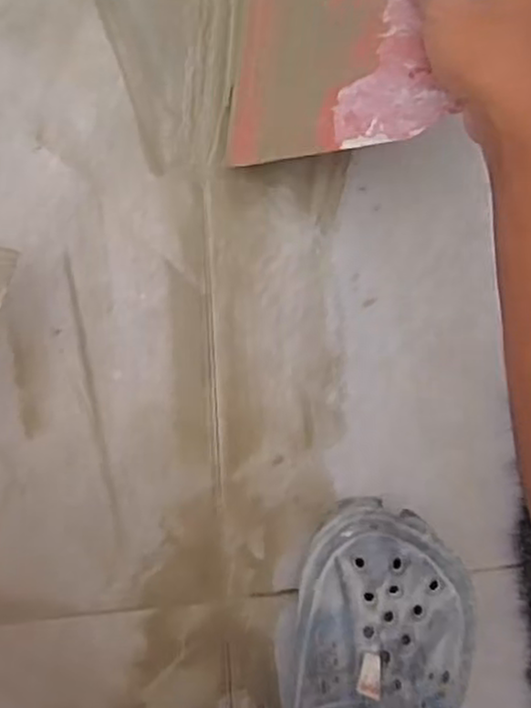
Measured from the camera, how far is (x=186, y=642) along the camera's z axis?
0.496 meters

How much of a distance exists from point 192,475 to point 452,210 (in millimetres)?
259

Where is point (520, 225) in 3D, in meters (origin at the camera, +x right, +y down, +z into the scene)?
(0.122, -0.065, 0.365)

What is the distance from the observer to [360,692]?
18.32 inches

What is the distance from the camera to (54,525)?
470 mm

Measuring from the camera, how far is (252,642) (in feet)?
1.664

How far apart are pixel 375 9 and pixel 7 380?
324 mm

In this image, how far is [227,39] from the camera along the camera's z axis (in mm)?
468

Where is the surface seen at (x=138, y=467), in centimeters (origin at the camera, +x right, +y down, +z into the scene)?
(-8.5, 7.1, 47.4)

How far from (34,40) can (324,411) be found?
1.049 feet

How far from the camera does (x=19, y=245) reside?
44.4 cm

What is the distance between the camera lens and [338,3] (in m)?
0.430

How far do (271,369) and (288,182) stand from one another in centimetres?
13.0

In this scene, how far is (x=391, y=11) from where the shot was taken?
41.4cm

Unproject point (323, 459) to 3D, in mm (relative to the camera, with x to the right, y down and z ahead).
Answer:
(36, 68, 513)

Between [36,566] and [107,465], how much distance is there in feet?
0.254

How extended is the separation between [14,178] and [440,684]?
0.411m

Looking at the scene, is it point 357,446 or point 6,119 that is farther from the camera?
point 357,446

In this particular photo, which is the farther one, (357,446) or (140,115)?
(357,446)

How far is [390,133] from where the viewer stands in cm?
41.6
